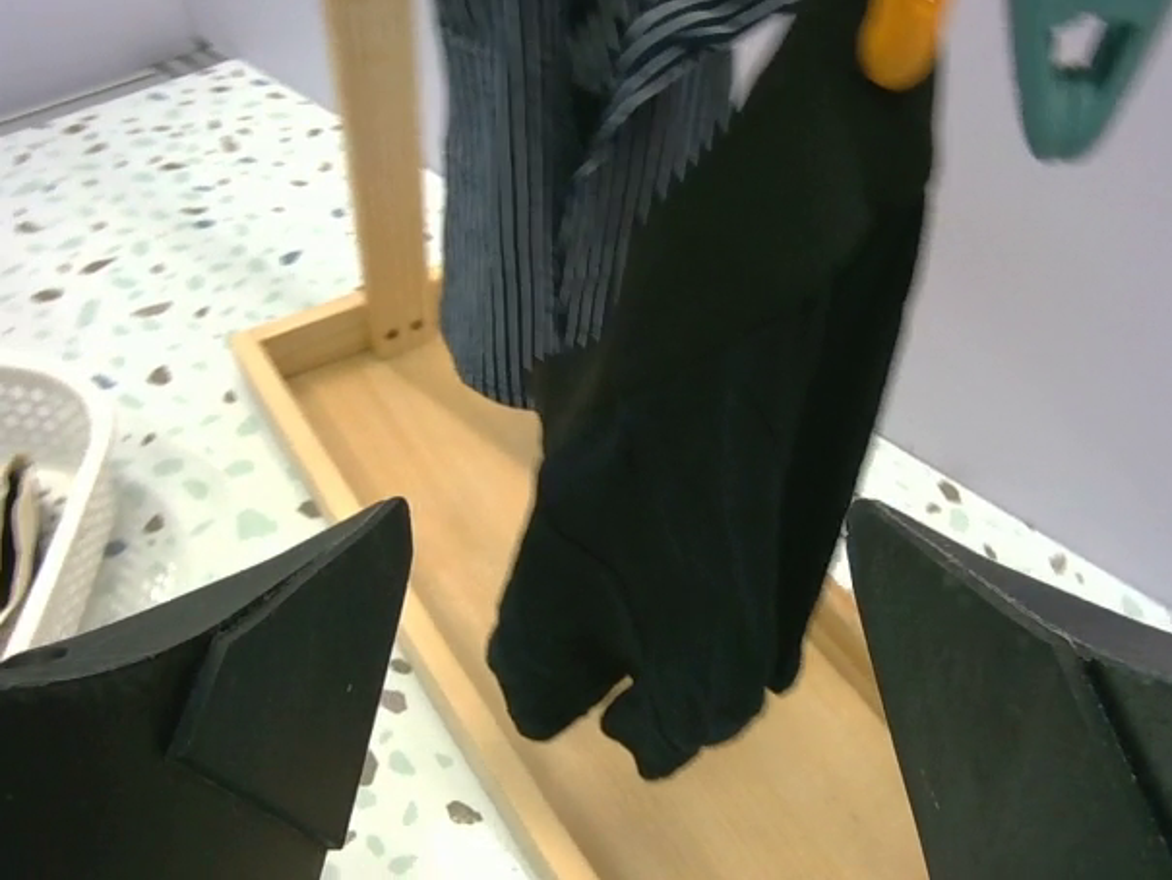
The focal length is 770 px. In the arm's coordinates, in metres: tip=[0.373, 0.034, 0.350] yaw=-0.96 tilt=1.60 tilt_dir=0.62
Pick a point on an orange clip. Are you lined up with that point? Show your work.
Orange clip: at (897, 47)
Spot straight below the gripper: (536, 857)
Gap right in the picture ≈ 0.035 m
Gap up in the picture ≈ 0.052 m
Picture right, in the arm's axes = (cos(yaw), sin(yaw)) = (cos(-0.96), sin(-0.96)) = (0.574, -0.819)
Picture up, in the arm's axes = (-sin(yaw), cos(yaw)) = (0.819, 0.574)
Move = gap right × picture right + gap up × picture up = 0.035 × (0.574, -0.819) + 0.052 × (0.819, 0.574) = (0.063, 0.001) m
Goal = tip + move = (0.373, 0.034) + (0.063, 0.001) = (0.436, 0.035) m
Distance to move = √(0.063² + 0.001²) = 0.063 m
Lined up (within 0.02 m)? 0.063 ≥ 0.02, so no
